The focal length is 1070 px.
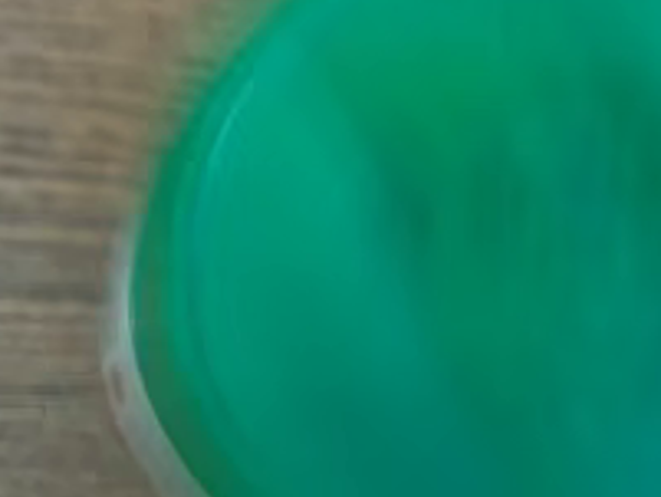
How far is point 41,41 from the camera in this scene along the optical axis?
0.167m

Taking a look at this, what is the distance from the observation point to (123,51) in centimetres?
17.0

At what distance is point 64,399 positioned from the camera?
15.8 cm

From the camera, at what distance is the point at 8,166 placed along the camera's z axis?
6.41 inches

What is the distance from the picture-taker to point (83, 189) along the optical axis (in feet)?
0.541

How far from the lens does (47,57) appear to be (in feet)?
0.548

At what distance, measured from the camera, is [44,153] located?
0.165 metres

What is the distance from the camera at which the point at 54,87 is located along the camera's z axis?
167 mm

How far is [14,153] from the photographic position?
0.163 metres
